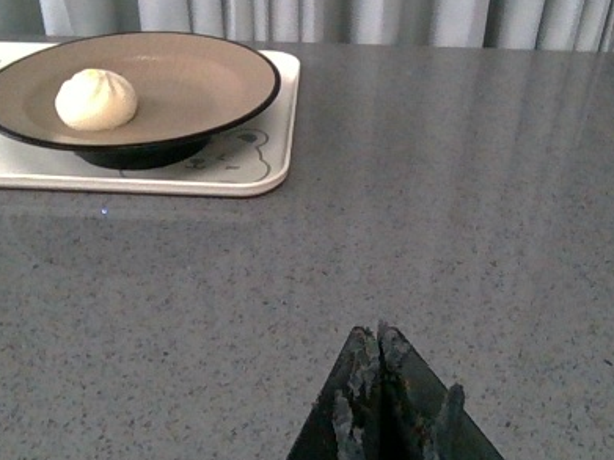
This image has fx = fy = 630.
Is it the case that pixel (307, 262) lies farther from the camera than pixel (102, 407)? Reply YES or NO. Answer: YES
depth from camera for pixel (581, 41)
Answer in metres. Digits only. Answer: 0.725
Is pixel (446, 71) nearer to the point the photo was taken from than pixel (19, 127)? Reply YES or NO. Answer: NO
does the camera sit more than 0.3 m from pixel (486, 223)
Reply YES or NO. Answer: YES
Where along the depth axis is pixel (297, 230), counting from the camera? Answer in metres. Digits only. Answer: 0.414
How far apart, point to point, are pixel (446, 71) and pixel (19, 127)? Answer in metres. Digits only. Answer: 0.436
